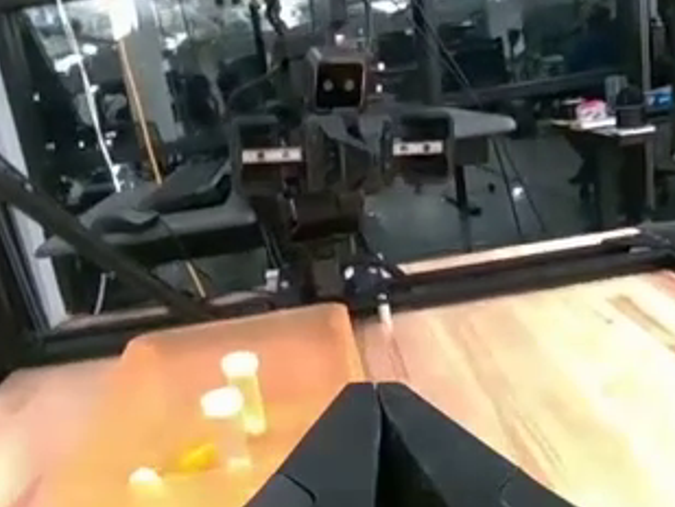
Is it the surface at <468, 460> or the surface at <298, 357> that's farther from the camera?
the surface at <298, 357>

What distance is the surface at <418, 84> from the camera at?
1624 millimeters

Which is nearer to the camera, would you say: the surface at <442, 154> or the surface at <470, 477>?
the surface at <470, 477>

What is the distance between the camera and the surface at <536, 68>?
3420 millimeters

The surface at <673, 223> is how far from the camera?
3481 millimeters

